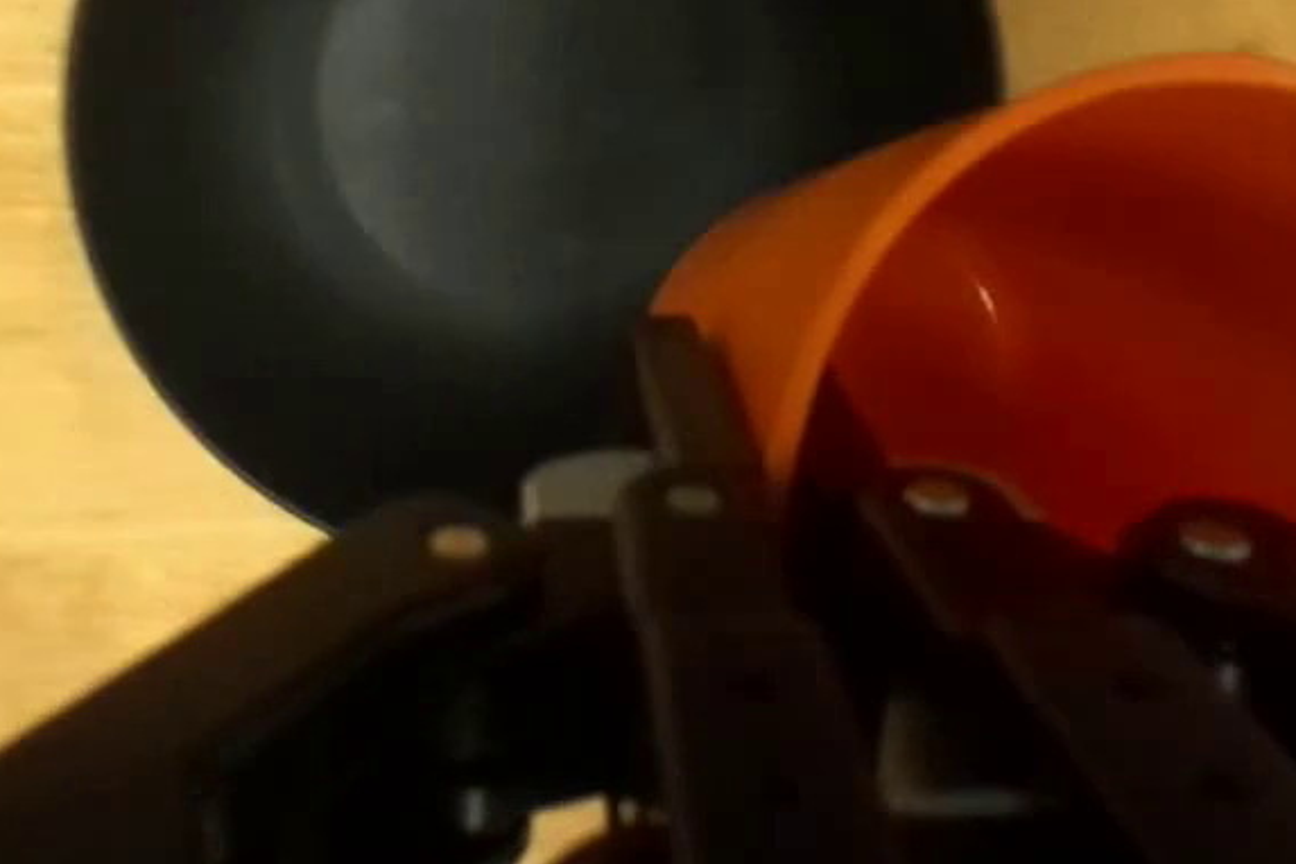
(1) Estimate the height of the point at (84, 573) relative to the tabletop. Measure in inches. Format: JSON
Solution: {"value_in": 0}
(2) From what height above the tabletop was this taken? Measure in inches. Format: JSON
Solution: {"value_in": 15}
